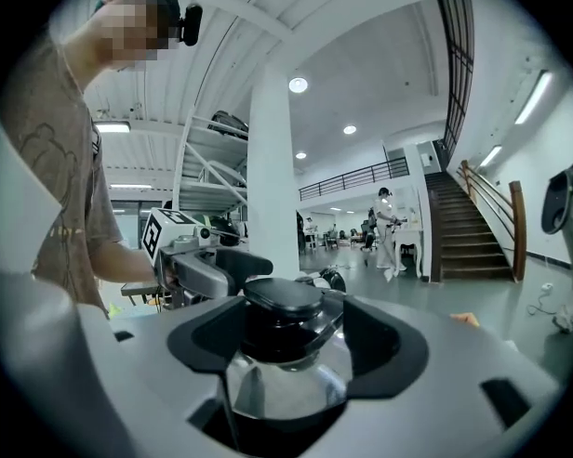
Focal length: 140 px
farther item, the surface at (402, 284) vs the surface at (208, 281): surface at (402, 284)
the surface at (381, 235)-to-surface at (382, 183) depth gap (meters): 2.65
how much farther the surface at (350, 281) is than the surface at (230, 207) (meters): 0.41
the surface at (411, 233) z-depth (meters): 1.71
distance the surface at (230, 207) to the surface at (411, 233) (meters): 2.61
